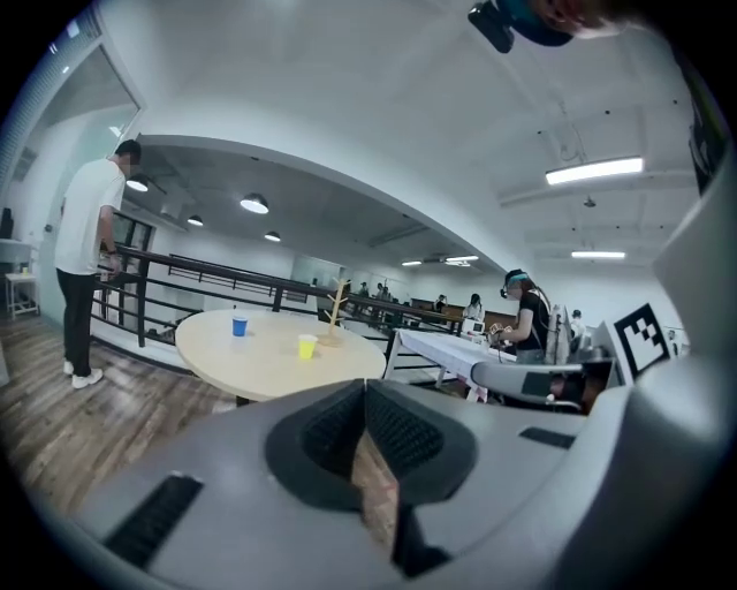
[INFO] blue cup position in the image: x=238, y=328
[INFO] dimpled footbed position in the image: Not in view
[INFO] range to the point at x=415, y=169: 6.1 ft
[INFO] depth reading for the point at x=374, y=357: 2.7 ft
